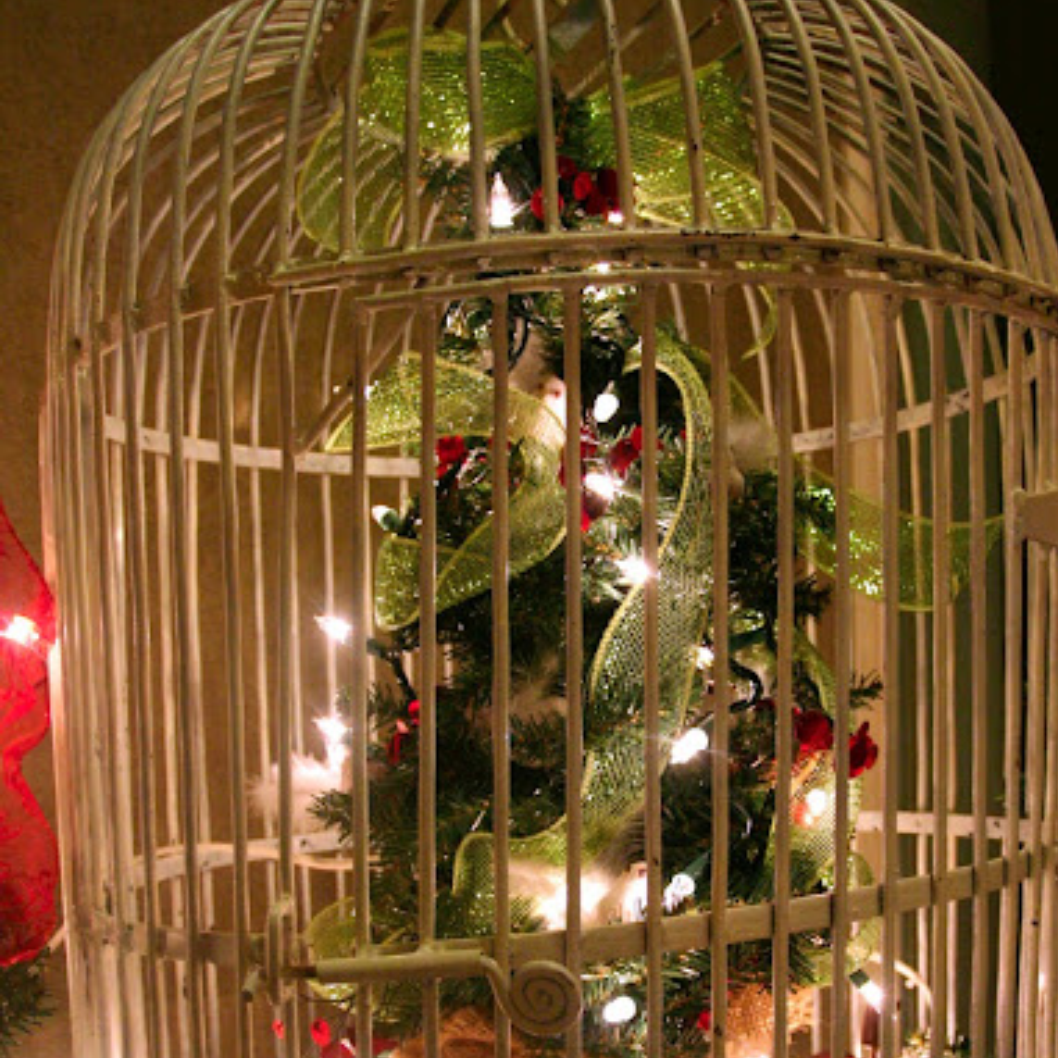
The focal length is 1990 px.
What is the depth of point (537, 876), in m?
0.94
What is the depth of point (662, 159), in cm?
96.5
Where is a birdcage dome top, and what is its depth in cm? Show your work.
Pixel: (531, 62)
Edge pixels: (98, 137), (1006, 120)
Span in pixels = sqrt((1006 - 98)^2 + (137 - 120)^2) = 908 px
True span ≈ 44.0 cm
Distance from the camera = focal length * true span / span in pixels = 1990 * 44.0 / 908 = 96.4 cm
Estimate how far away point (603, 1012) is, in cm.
100.5
